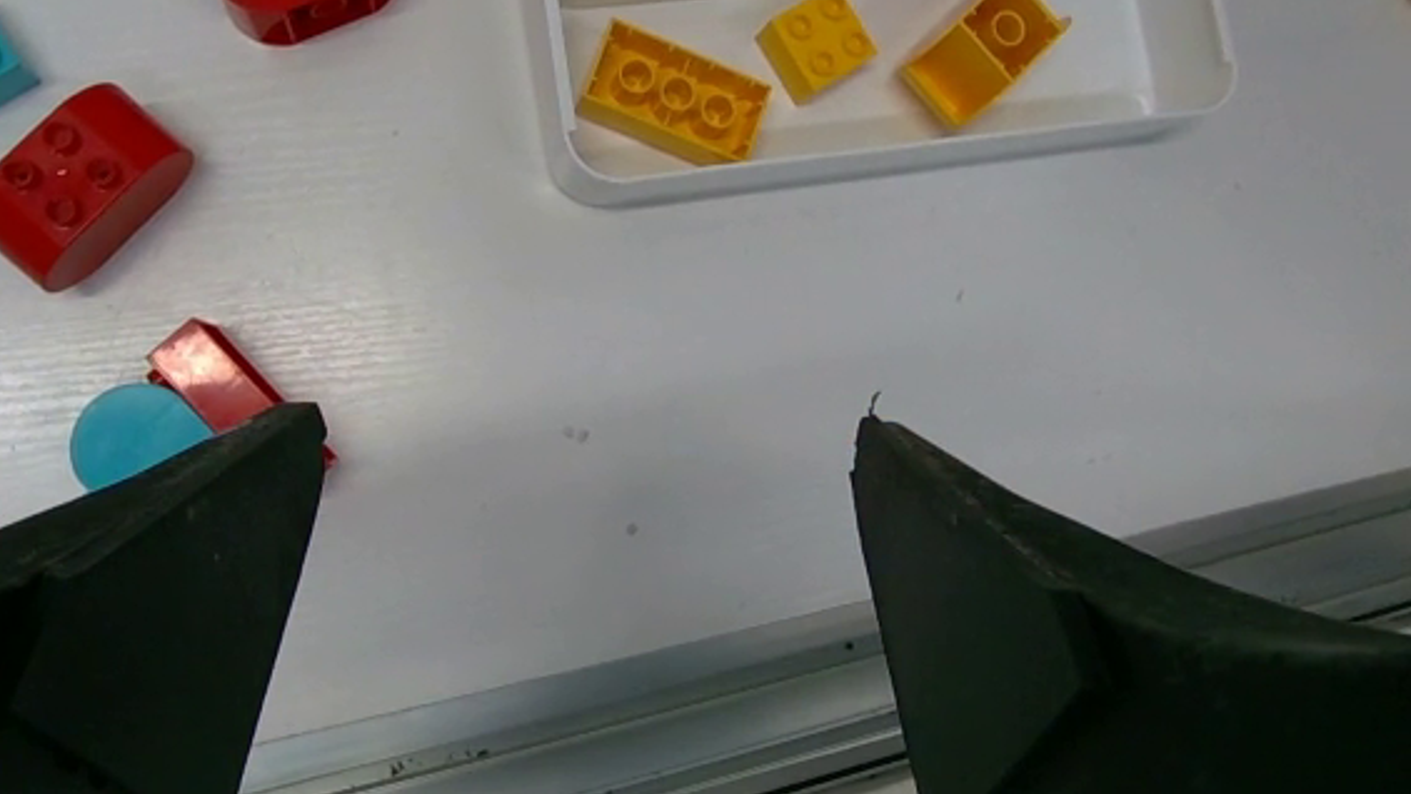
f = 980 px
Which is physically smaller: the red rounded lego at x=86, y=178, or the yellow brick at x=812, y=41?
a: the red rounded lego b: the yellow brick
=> b
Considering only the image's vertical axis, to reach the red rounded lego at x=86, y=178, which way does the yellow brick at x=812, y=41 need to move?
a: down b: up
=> a
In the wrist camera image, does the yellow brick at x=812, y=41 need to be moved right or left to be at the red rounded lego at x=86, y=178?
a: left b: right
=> a
